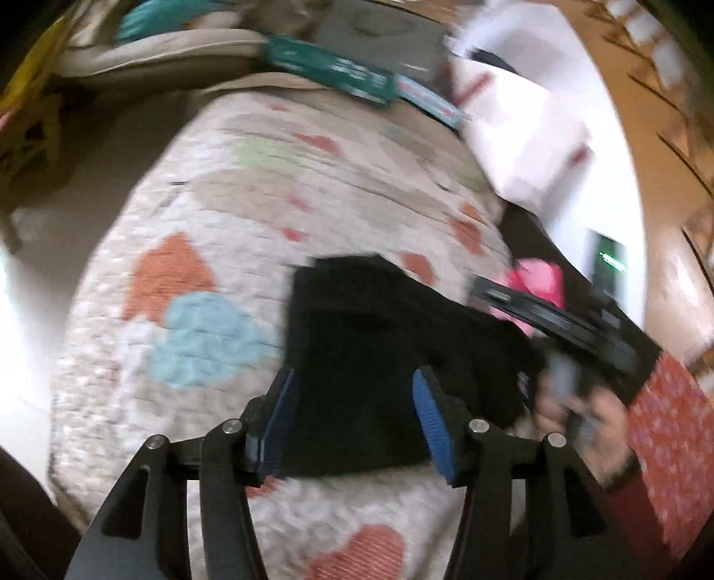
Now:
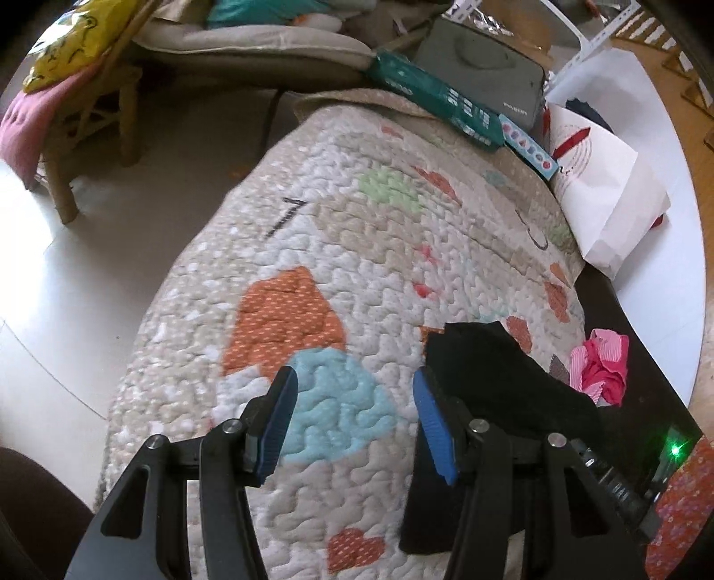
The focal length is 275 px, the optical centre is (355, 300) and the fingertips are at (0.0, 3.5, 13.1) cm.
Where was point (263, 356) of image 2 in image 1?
[152, 305]
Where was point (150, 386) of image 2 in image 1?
[76, 350]
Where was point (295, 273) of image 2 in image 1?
[175, 237]
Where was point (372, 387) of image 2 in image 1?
[241, 319]
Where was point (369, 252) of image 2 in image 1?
[240, 211]
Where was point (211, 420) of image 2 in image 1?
[116, 362]
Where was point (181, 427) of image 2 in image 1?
[97, 374]
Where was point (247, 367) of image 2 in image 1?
[140, 315]
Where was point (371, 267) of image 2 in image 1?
[242, 222]
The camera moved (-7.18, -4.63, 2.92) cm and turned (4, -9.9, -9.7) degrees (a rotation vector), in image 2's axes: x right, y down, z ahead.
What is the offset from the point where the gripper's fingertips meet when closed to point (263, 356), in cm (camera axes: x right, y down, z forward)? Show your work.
Same point in image 1: (152, 305)
Lens distortion: too large to triangulate
Estimated depth ≈ 17.8 cm
Right of the camera ≈ -6.3 cm
Down from the camera ≈ 3.8 cm
Offset = (right, down, depth) − fingertips = (-6.3, 3.8, 17.8) − (0.0, 3.5, 13.1) = (-6.3, 0.3, 4.7) cm
Between the fingers? no
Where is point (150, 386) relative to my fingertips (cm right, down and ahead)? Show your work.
Same point in image 1: (76, 350)
Lens distortion: too large to triangulate
Estimated depth ≈ 15.3 cm
Right of the camera ≈ -15.1 cm
Down from the camera ≈ 6.3 cm
Offset = (right, down, depth) − fingertips = (-15.1, 6.3, 15.3) − (0.0, 3.5, 13.1) = (-15.1, 2.8, 2.2) cm
Between the fingers? no
